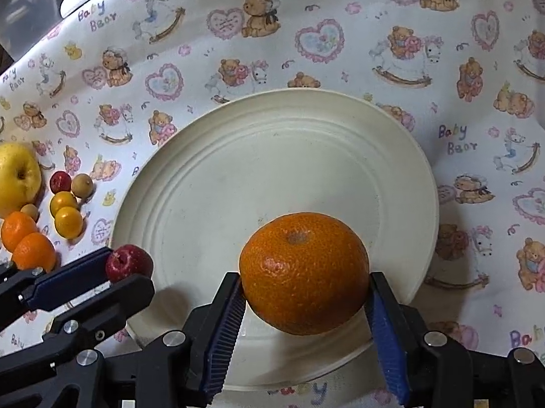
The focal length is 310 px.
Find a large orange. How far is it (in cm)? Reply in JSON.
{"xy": [303, 265], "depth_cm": 10.1}
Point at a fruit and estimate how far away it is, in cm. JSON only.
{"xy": [127, 261], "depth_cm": 13.3}
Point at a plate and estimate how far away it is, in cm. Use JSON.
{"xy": [264, 157], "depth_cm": 20.8}
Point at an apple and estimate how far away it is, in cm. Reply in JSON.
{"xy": [60, 179], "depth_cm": 24.7}
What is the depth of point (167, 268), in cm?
17.5
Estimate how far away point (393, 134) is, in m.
0.175
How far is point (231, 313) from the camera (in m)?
0.097
